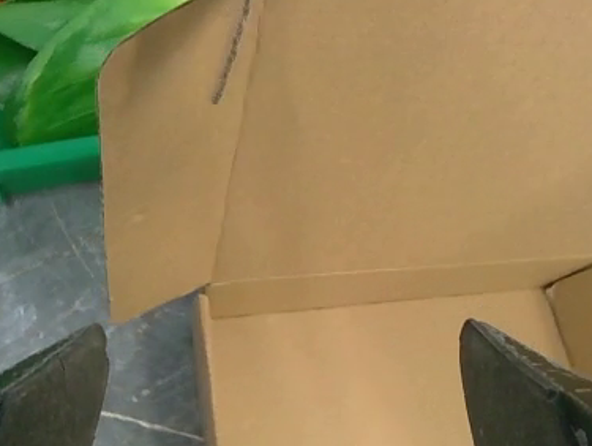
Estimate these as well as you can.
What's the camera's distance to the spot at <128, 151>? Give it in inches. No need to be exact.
8 inches.

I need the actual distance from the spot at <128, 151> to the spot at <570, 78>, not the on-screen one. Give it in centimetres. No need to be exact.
16 centimetres.

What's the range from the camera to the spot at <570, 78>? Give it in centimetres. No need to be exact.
24 centimetres.

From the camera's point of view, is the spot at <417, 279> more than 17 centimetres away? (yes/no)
Yes.

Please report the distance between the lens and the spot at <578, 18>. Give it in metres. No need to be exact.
0.21 metres.

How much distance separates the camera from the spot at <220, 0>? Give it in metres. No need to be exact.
0.17 metres.

